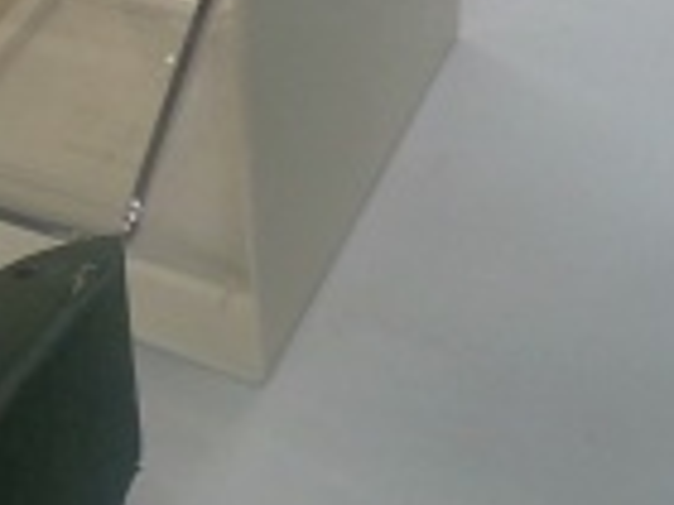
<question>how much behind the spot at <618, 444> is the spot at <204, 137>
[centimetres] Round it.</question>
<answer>6 centimeters</answer>
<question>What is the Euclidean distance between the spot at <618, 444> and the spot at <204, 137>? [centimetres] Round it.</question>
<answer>13 centimeters</answer>
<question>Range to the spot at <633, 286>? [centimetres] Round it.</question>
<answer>25 centimeters</answer>
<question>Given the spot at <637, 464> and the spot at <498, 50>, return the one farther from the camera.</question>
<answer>the spot at <498, 50></answer>
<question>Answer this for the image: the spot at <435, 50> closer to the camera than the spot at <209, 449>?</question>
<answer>no</answer>
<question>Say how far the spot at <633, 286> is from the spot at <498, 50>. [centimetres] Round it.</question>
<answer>9 centimeters</answer>
